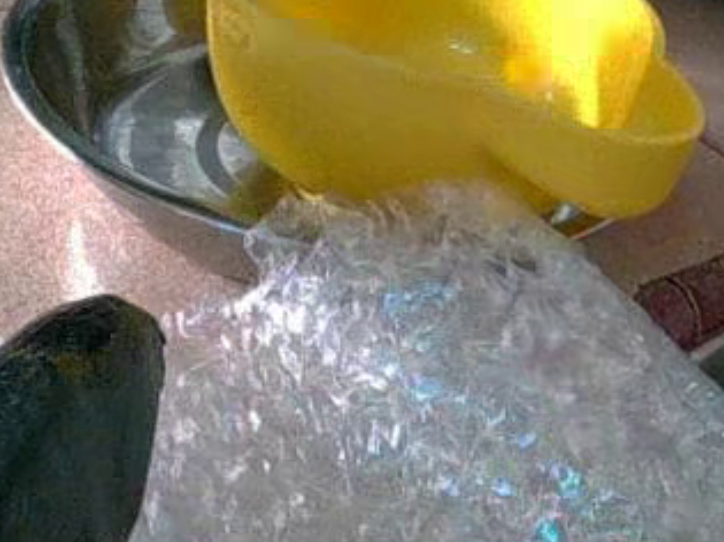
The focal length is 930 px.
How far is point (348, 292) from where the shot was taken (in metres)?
0.156

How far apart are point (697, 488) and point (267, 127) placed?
0.398 feet

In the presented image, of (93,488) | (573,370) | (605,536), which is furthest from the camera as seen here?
(573,370)

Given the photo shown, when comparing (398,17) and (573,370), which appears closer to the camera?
(573,370)

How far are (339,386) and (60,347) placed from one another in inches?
2.67

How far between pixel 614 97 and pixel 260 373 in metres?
0.124

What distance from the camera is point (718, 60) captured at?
1.140 ft

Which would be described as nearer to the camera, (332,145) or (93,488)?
(93,488)

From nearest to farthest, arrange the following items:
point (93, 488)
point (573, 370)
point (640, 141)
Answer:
1. point (93, 488)
2. point (573, 370)
3. point (640, 141)

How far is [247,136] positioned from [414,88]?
53mm

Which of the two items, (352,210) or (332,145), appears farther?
(332,145)

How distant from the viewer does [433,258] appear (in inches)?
6.10

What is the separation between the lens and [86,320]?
0.088m

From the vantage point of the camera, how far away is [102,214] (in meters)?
0.223

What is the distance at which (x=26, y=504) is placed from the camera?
0.216 feet

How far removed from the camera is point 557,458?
0.130 metres

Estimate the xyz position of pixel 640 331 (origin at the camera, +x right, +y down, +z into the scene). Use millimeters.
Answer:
(45, 10, 147)

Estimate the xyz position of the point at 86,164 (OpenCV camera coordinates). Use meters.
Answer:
(-0.057, -0.022, 0.193)

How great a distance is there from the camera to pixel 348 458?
0.135m

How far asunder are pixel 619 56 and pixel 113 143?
0.132 meters

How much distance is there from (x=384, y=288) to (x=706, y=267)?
125 millimetres

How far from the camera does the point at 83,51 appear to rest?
0.810 feet

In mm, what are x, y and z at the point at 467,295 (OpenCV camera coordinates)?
(18, 4, 155)
